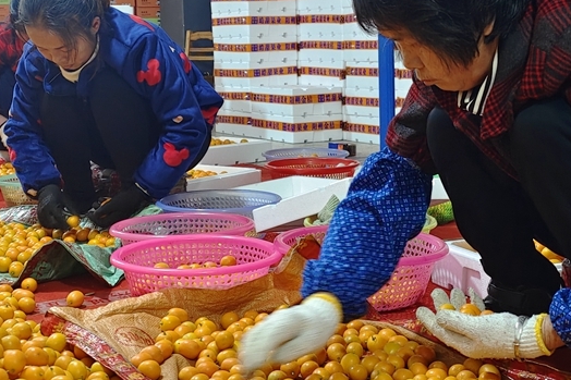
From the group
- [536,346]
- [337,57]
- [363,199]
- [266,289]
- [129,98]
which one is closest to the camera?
[536,346]

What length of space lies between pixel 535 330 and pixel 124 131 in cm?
199

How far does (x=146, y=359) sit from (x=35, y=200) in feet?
6.96

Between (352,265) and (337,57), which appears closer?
(352,265)

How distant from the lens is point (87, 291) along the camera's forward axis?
9.00ft

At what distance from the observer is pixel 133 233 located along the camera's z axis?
278 cm

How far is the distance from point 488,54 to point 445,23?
144mm

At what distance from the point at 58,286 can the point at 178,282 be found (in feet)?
2.09

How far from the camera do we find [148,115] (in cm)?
327

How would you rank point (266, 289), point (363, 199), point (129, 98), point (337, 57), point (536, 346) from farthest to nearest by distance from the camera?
1. point (337, 57)
2. point (129, 98)
3. point (266, 289)
4. point (363, 199)
5. point (536, 346)

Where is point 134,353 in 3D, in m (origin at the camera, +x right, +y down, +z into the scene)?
(-0.32, 0.35, 1.91)

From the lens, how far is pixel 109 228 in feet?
10.4

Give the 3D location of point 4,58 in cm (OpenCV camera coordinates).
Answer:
(-144, -68, 460)

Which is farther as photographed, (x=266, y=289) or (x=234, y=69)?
(x=234, y=69)

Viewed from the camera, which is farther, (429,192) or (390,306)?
(390,306)

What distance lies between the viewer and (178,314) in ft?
6.86

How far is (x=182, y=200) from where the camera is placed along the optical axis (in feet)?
11.0

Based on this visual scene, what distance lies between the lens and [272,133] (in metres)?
6.99

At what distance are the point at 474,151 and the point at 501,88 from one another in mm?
256

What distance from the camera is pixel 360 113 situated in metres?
6.50

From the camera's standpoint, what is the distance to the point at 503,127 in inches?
62.0

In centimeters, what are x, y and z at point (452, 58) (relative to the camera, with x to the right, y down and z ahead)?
(28, -22, 146)

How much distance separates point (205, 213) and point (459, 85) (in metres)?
1.60
